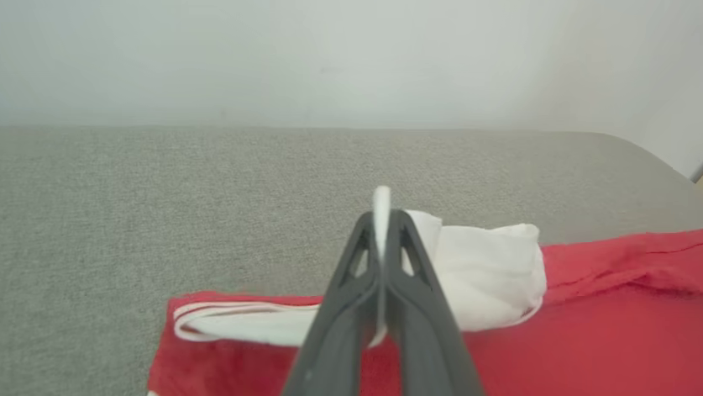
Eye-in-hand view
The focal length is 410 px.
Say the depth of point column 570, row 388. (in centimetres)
21.0

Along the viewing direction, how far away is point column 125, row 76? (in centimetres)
43.5

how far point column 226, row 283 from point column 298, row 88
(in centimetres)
35.6

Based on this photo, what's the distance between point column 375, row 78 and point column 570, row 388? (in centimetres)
44.1

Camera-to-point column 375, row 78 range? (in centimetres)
55.2

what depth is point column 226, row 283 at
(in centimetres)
21.3

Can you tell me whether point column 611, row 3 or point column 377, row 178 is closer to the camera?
point column 377, row 178

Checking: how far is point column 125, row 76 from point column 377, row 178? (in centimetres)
29.8

